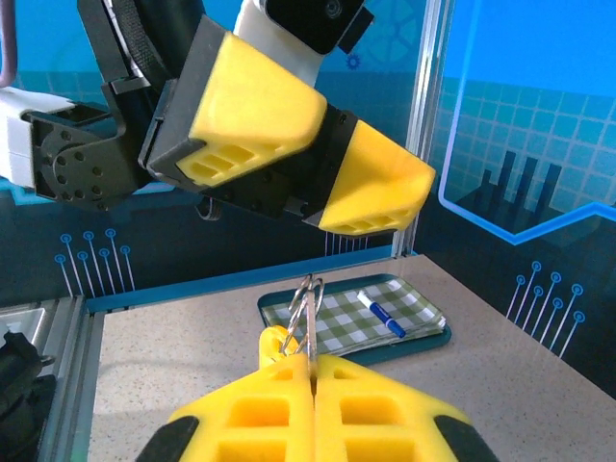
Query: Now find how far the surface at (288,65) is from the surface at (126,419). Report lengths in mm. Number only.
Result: 507
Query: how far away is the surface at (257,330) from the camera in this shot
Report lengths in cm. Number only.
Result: 66
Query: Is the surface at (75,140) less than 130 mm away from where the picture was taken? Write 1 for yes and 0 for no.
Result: 0
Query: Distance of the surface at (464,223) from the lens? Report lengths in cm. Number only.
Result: 79
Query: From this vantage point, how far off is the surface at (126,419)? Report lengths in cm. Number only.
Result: 49
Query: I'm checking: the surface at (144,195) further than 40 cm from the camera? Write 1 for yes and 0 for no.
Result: 1
